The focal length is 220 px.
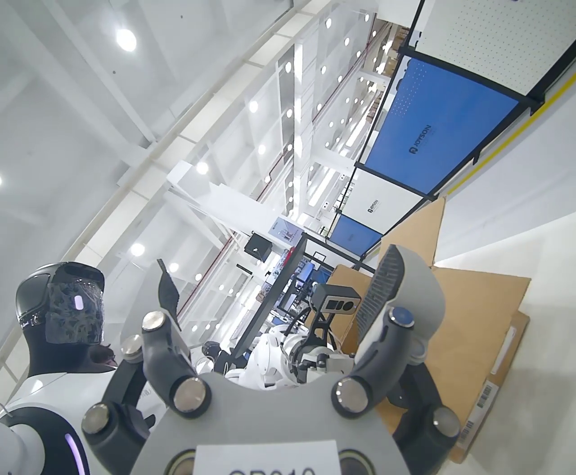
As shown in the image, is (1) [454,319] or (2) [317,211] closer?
(1) [454,319]

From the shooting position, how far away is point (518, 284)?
0.29 m

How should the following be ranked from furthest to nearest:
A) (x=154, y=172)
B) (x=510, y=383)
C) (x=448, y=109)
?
(x=154, y=172) > (x=448, y=109) > (x=510, y=383)

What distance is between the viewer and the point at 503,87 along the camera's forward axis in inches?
60.16

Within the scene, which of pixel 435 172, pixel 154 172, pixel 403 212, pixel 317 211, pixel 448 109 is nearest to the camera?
pixel 448 109

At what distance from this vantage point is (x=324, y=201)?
21.876ft

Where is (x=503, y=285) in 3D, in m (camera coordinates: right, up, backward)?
(0.313, -0.066, -0.297)

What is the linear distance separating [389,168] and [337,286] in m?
2.91

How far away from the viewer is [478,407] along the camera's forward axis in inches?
10.91

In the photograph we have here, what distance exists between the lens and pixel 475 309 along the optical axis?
302 millimetres

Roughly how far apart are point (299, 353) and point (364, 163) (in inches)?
119.63

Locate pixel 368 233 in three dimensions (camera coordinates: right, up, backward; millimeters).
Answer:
(1512, 79, -3908)

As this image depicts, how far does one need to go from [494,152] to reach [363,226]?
2.15 m

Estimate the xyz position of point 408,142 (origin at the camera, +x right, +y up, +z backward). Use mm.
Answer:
(1385, 1078, -2367)

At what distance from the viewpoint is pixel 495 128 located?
178.2 cm

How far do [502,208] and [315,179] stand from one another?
5640 mm

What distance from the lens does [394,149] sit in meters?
2.53

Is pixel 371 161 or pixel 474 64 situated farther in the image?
pixel 371 161

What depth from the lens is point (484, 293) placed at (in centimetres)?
30.5

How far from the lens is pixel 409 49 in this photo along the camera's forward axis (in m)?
1.69

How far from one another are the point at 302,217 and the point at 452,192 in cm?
463.1

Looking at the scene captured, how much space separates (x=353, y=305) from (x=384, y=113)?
2.58 m

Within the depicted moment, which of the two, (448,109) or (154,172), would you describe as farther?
(154,172)
